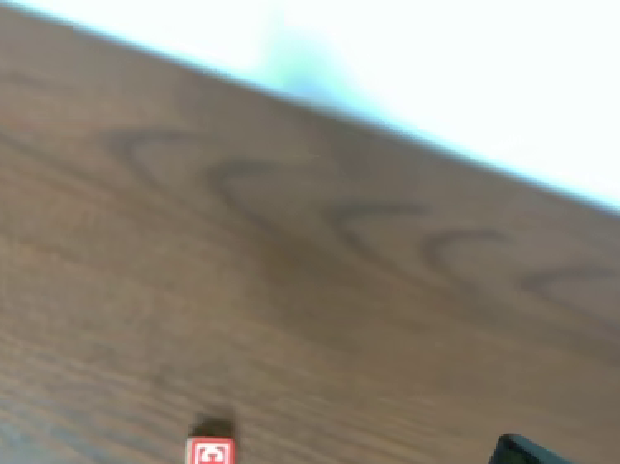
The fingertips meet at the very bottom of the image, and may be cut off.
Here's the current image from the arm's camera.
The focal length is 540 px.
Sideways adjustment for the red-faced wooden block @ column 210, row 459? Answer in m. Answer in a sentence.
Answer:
To be in line with the red-faced wooden block @ column 210, row 459, the fingertips should slide 0.017m left.
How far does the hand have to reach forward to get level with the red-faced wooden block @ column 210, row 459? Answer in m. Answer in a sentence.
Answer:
Looking down the gripper's axis, the fingertips are behind the red-faced wooden block @ column 210, row 459 by 0.211m.
